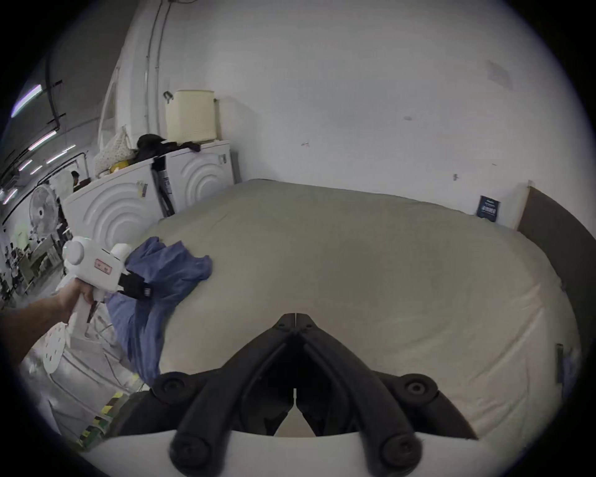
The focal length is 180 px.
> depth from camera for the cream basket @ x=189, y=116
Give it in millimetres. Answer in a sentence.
In this image, the depth of the cream basket @ x=189, y=116 is roughly 993 mm.
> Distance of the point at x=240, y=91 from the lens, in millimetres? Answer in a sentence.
The point at x=240, y=91 has a depth from the camera of 1007 mm.
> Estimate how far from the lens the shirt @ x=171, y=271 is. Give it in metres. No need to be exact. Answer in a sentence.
The shirt @ x=171, y=271 has a depth from the camera of 0.40 m.
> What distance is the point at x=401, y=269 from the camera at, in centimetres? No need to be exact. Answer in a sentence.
From the lens, the point at x=401, y=269 is about 39 cm away.
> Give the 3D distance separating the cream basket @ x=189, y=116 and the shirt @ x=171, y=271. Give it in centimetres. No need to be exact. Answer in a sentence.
distance from the cream basket @ x=189, y=116 to the shirt @ x=171, y=271 is roughly 131 cm
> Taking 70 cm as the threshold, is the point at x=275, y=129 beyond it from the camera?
yes
